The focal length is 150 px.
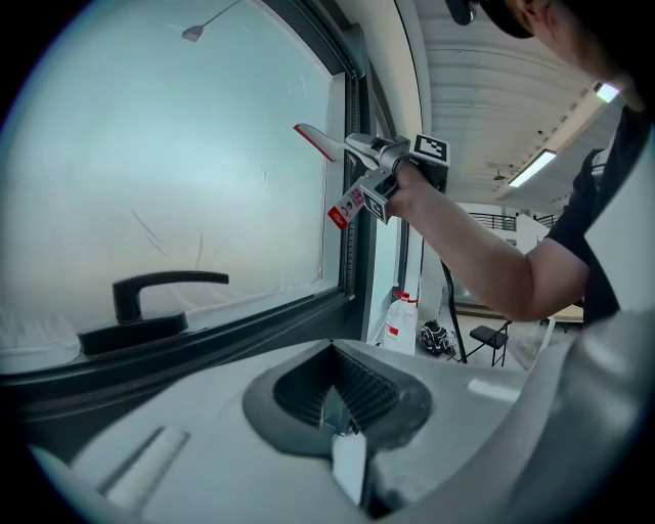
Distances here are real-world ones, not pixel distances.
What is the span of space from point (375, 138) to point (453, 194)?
3773 mm

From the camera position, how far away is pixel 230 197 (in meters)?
0.191

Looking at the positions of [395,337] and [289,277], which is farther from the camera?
[395,337]

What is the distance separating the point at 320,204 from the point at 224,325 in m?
0.347

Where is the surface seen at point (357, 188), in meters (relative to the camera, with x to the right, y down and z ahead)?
(0.048, -0.128, 0.249)

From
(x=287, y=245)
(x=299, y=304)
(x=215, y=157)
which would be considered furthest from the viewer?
(x=287, y=245)

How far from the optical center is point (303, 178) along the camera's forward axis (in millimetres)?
324

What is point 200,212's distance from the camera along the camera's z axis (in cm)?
15.7

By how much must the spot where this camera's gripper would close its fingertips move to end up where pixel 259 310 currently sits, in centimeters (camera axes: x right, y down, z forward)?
(-11.1, 1.7, 9.8)

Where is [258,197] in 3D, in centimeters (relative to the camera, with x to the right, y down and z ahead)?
(-11.9, -11.0, 23.2)

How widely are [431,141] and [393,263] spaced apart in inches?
67.43

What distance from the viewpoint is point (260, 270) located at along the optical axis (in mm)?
251

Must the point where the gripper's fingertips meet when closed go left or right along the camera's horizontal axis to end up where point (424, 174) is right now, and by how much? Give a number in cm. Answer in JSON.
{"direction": "right", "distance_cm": 14.3}

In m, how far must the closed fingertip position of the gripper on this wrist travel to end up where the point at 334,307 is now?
0.216

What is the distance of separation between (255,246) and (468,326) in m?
3.585

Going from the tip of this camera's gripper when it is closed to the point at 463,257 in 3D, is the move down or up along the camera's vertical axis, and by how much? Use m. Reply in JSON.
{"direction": "up", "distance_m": 0.061}

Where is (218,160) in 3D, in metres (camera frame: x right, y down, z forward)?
(-0.155, -0.143, 0.163)

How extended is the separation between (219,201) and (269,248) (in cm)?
11.4

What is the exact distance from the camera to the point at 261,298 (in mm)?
247

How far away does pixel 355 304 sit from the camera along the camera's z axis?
1.407 ft

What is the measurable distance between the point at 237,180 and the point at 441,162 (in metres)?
0.305

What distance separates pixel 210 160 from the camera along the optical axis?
0.153 metres

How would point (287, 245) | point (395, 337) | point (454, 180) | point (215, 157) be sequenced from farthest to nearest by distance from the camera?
1. point (454, 180)
2. point (395, 337)
3. point (287, 245)
4. point (215, 157)

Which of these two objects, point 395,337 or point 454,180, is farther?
point 454,180

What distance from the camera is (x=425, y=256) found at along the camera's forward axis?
2590 mm

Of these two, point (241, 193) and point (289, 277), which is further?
point (289, 277)

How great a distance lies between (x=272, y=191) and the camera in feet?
0.838
